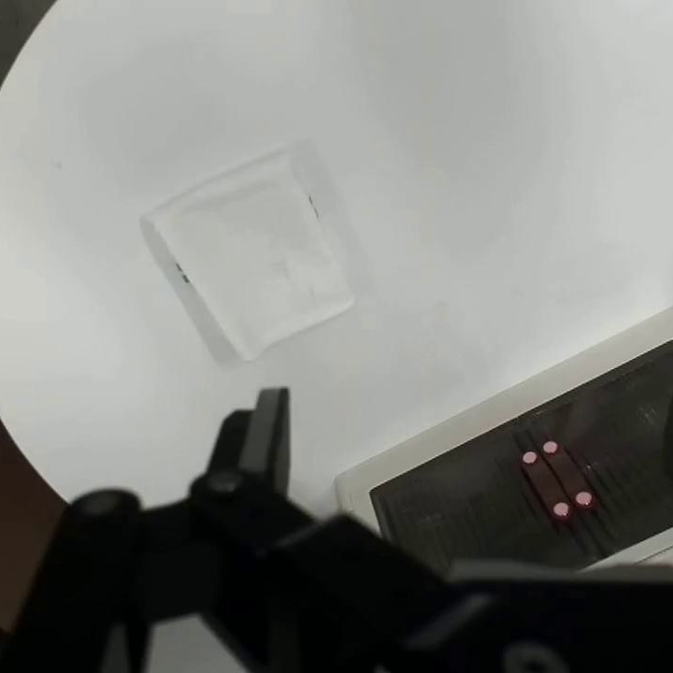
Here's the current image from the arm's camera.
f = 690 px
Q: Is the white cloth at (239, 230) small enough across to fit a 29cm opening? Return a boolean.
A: true
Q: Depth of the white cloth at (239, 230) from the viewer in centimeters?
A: 63.5
